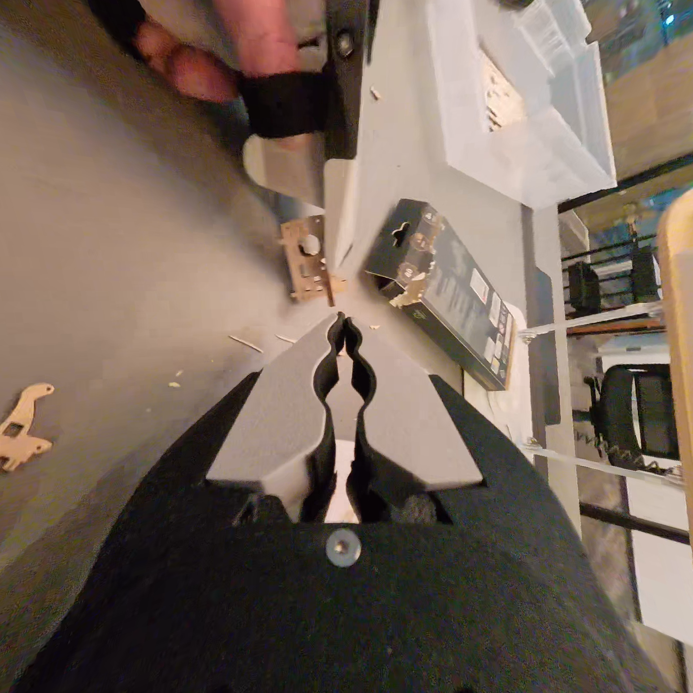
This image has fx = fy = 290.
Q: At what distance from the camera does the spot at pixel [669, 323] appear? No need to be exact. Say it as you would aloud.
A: twenty-three centimetres
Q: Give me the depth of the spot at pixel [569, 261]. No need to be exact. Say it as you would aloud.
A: two hundred seventy-six centimetres
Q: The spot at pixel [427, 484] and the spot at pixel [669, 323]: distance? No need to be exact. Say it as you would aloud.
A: twenty-nine centimetres
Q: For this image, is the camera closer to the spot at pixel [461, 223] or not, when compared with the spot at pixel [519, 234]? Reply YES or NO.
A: YES
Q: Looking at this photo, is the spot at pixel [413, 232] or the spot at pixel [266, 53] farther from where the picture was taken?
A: the spot at pixel [413, 232]
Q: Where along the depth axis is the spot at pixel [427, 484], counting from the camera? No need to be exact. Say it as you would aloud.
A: six centimetres
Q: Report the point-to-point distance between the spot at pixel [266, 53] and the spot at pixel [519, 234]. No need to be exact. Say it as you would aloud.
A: forty-five centimetres
